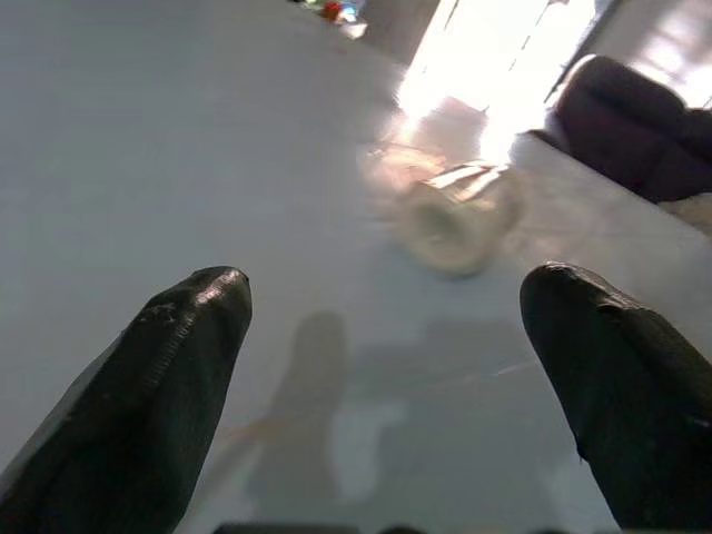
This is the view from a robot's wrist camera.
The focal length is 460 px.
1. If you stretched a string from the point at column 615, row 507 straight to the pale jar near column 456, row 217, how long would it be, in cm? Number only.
19.0
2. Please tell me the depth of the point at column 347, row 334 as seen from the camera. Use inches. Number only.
8.4
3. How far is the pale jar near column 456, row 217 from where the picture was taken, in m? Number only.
0.250
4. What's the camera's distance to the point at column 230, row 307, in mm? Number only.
91
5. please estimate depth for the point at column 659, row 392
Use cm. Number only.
6.3
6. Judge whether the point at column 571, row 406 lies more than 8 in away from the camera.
no
